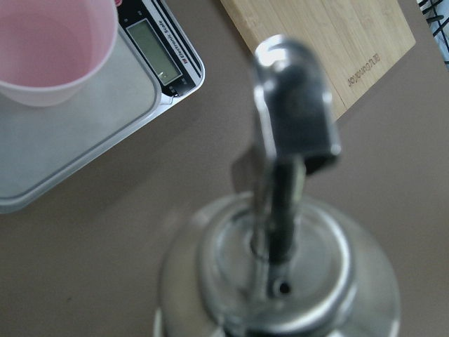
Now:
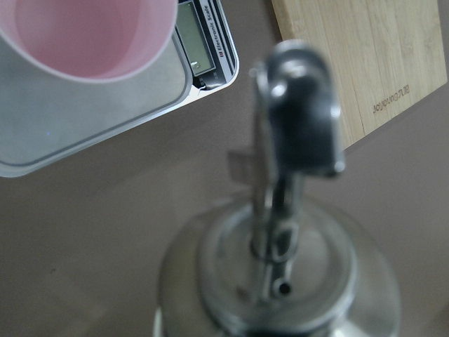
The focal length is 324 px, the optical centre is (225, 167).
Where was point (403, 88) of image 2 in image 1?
[372, 57]
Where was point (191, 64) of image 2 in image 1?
[159, 75]
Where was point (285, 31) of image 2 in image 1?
[242, 28]
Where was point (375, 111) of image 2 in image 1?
[351, 84]
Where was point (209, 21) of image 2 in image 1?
[166, 33]
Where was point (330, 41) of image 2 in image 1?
[287, 29]
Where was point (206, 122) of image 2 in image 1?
[187, 128]
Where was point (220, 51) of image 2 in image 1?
[183, 58]
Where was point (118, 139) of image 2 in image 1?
[106, 160]
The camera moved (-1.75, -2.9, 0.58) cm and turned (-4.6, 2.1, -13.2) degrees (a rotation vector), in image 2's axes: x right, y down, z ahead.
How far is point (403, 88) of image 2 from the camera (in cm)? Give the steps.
In image 1: (372, 57)
Lens distortion: small
Corrected for the turn = (372, 57) rotated by (4.6, -2.1, 13.2) degrees = (386, 66)
Parallax in y = 66 - 88 = -22 px
Pixels from centre = 66 - 167 = -101 px
Depth = (focal length × move down - pixels from centre × move ahead) / parallax = (324 × (-2.9) - (-101) × 0.58) / (-22) = (-939.6 - (-58.58)) / (-22) = -881.02 / (-22) = 40.0 cm
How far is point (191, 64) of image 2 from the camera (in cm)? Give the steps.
In image 1: (159, 75)
Lens distortion: small
Corrected for the turn = (159, 75) rotated by (4.6, -2.1, 13.2) degrees = (171, 31)
Parallax in y = 31 - 64 = -33 px
Pixels from centre = 31 - 167 = -136 px
Depth = (focal length × move down - pixels from centre × move ahead) / parallax = (324 × (-2.9) - (-136) × 0.58) / (-33) = (-939.6 - (-78.88)) / (-33) = -860.72 / (-33) = 26.1 cm
